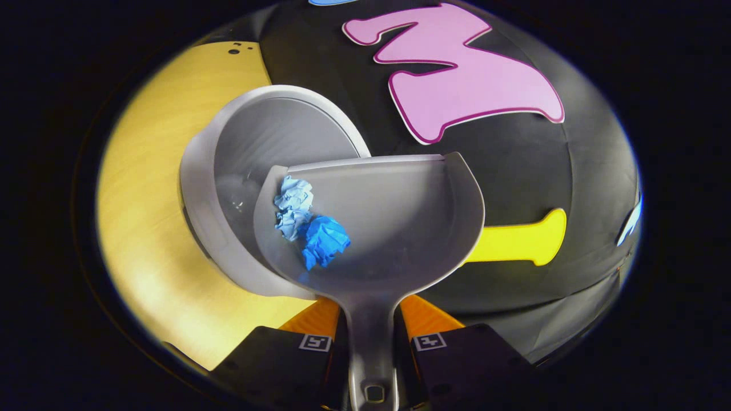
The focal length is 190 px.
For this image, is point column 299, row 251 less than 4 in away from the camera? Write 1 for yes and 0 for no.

0

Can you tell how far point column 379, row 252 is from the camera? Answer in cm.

approx. 15 cm

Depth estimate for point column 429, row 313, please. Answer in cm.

approx. 9 cm

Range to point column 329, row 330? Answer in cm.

approx. 8 cm

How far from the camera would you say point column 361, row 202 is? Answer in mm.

approx. 171 mm

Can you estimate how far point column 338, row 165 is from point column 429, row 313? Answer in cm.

approx. 17 cm

